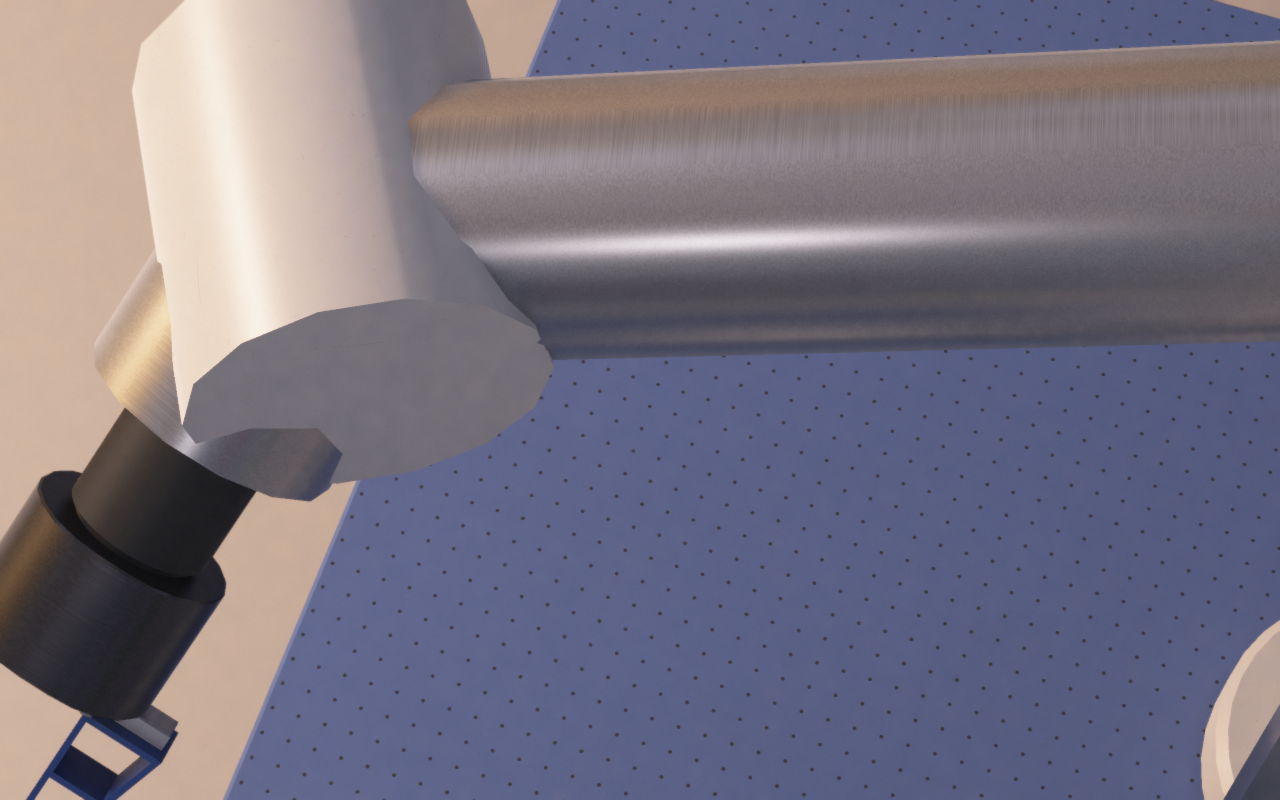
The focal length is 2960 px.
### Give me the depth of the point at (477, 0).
I'd estimate 222.4 cm.

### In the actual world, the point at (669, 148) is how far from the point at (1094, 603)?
approx 44.5 cm

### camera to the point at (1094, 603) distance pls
I'd estimate 117.7 cm.

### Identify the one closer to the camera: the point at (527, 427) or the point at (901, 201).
The point at (901, 201), by the look of it.

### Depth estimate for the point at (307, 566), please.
Roughly 200.2 cm.

